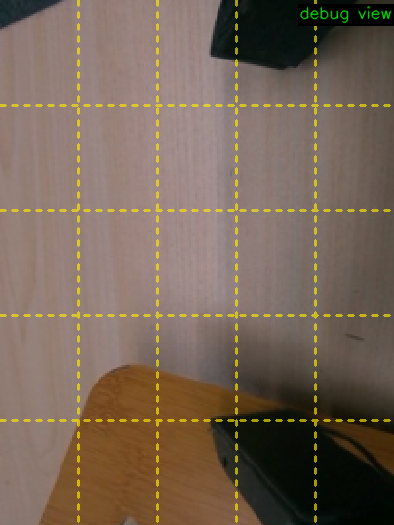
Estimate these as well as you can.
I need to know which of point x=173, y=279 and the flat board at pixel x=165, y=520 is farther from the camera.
point x=173, y=279
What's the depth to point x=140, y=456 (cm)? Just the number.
9.1
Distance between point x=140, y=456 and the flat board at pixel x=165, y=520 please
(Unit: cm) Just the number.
1.6
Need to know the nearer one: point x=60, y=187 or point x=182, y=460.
point x=182, y=460
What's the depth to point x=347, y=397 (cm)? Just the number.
10.5
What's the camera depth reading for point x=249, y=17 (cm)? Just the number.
7.1
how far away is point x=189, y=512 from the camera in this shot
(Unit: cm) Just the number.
8.3
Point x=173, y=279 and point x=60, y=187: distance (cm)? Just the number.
6.7
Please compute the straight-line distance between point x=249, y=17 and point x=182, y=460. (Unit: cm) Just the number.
10.0
